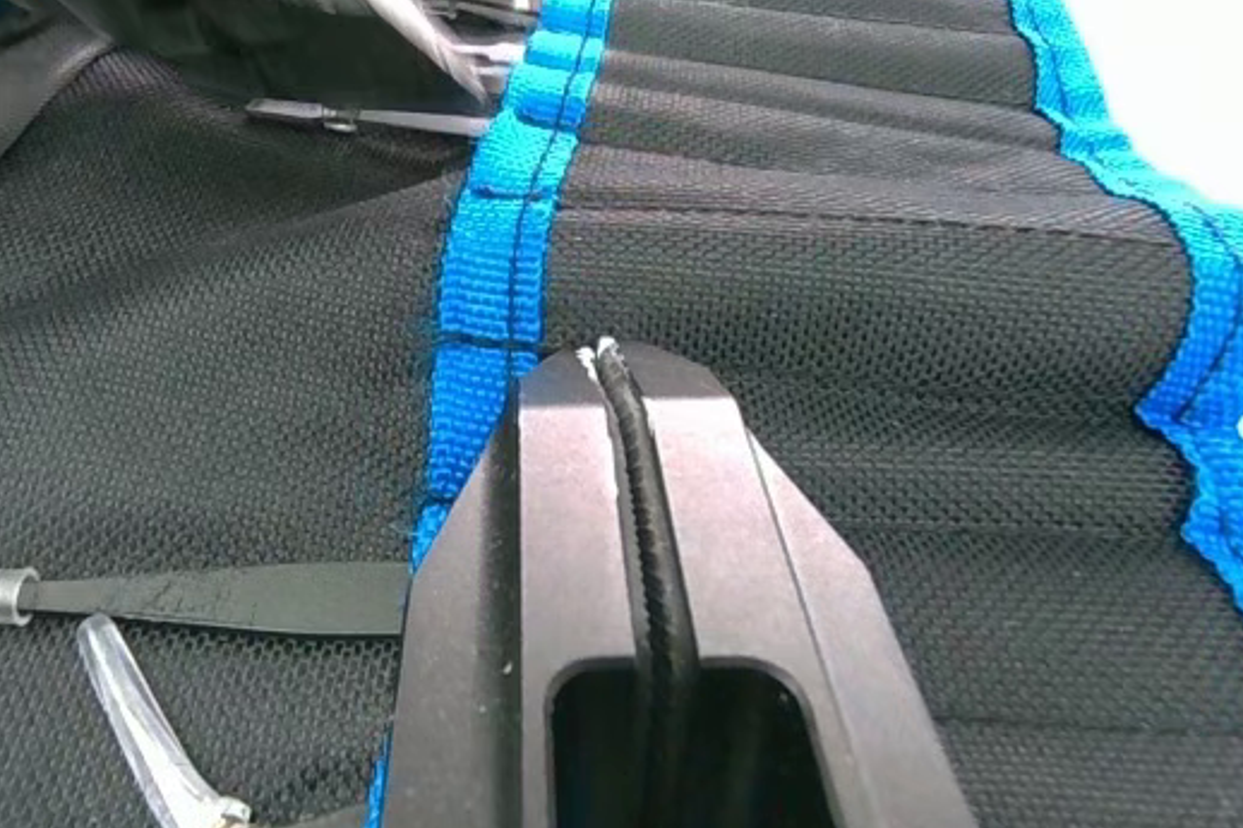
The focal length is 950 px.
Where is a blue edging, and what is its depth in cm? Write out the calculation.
Location: (490, 320)
Opposite edges: (452, 219), (548, 240)
Size in pixels = √((548 − 452)² + (240 − 219)²) = 98 px
Physical size ≈ 1.2 cm
Depth = focal length × physical size / size in pixels = 950 × 1.2 / 98 = 11.6 cm
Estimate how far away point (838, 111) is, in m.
0.146
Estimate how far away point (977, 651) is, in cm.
9.2
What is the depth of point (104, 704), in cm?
9.1
